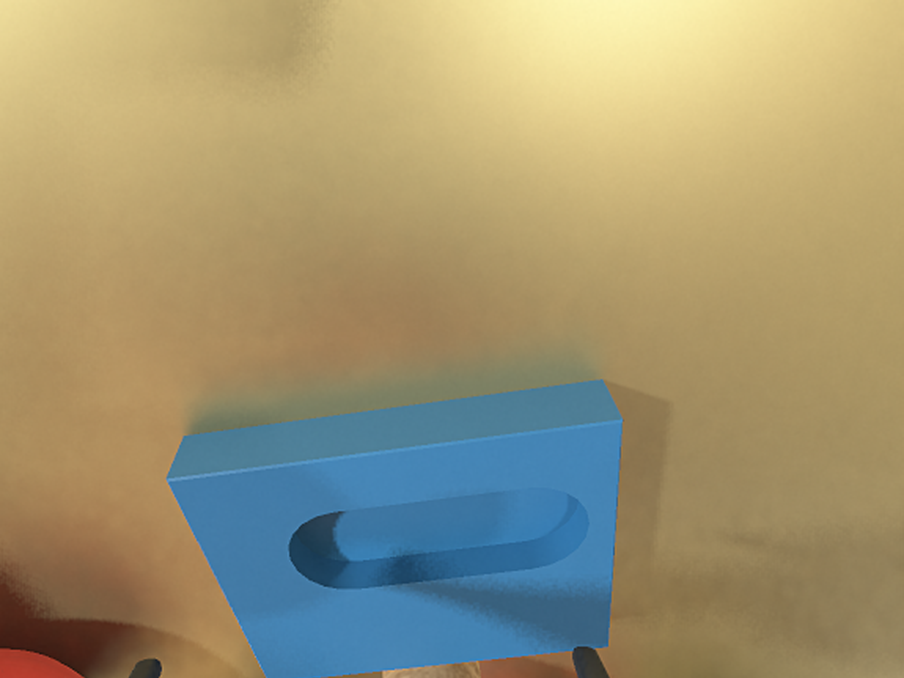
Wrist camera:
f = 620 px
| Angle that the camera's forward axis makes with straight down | 31° |
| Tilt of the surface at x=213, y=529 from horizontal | 0° |
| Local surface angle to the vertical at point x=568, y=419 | 2° |
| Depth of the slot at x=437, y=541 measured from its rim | 0.4 inches |
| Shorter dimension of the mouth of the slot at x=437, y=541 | 1.1 inches |
